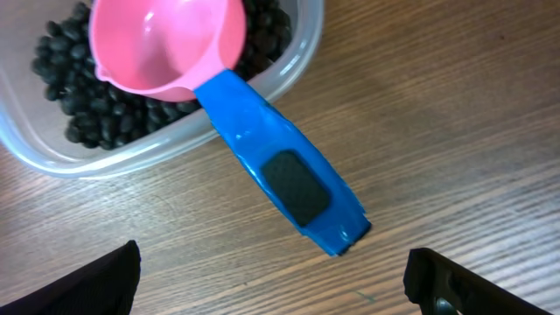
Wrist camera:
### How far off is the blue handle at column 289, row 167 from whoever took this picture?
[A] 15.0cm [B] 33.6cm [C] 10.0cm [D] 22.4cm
C

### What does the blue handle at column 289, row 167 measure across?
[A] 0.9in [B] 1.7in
A

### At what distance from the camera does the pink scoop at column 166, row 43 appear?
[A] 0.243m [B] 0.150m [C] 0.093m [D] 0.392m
B

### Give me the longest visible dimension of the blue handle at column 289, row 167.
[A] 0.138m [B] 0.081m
B

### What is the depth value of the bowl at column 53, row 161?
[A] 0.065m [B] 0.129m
B

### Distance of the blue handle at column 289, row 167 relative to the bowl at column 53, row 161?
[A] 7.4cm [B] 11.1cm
B

